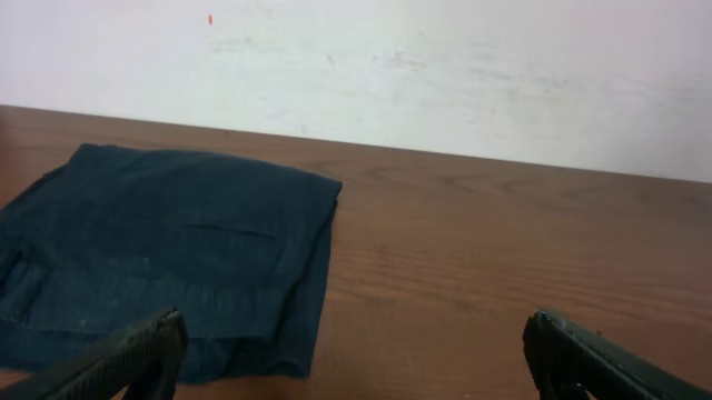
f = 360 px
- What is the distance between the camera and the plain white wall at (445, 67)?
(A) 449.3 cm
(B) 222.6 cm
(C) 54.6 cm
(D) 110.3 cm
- C
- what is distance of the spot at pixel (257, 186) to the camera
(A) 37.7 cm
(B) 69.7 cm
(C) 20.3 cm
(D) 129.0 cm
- A
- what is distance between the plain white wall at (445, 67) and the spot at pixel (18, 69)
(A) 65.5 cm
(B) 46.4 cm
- A
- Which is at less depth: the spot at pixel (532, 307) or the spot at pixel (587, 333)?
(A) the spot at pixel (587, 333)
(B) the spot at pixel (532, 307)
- A
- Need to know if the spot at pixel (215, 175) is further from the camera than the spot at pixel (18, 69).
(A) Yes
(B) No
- B
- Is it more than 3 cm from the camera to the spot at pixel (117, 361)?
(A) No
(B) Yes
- B
